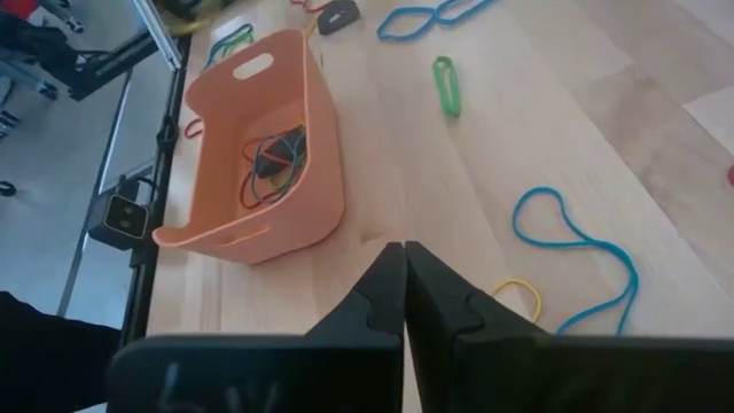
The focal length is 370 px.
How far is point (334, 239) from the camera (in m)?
0.310
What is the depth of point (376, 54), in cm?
40.7
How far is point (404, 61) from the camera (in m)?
0.382
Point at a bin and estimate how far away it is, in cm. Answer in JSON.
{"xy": [266, 239], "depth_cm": 28.0}
